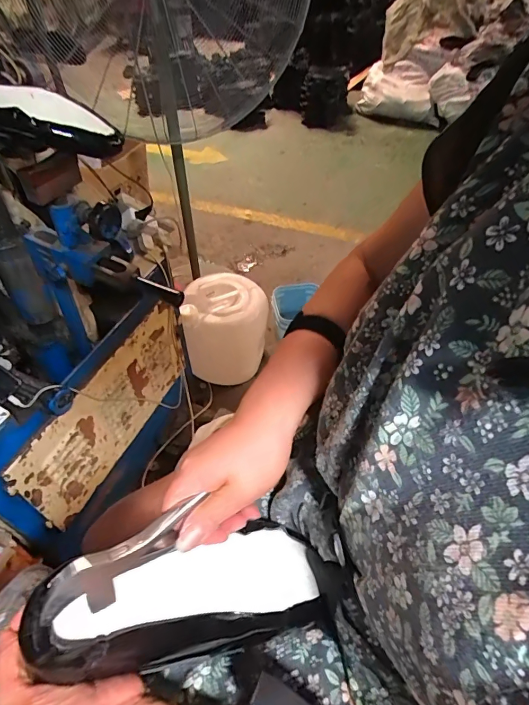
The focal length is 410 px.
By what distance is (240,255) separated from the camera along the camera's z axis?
2224 millimetres

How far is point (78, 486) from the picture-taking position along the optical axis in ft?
3.171

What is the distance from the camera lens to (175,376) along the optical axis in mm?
1279

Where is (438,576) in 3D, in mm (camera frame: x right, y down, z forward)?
(82, 107, 196)

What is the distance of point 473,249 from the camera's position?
0.196 m

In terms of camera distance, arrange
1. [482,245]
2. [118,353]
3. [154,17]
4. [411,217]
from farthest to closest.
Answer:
[154,17]
[118,353]
[411,217]
[482,245]

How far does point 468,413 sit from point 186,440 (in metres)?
1.286

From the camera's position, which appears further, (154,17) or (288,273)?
(288,273)

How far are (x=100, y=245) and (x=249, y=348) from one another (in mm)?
878

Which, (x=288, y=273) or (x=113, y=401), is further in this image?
(x=288, y=273)

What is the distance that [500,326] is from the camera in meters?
0.191

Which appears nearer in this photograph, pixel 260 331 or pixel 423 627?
pixel 423 627

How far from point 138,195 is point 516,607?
1.493m

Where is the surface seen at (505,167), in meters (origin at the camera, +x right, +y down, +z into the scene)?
(0.126, -0.097, 0.216)

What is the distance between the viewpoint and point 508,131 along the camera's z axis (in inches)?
8.90

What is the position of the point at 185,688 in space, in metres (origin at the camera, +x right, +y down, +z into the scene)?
(-0.064, 0.273, 0.334)

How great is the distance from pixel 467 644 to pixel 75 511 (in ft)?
3.306

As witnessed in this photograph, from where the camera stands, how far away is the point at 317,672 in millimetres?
342

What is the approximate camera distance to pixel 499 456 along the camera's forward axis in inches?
6.98

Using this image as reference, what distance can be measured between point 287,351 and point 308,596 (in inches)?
8.76

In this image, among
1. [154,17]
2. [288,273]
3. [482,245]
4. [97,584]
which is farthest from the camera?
[288,273]

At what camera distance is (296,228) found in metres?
2.445

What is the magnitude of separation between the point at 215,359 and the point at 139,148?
2.482 feet
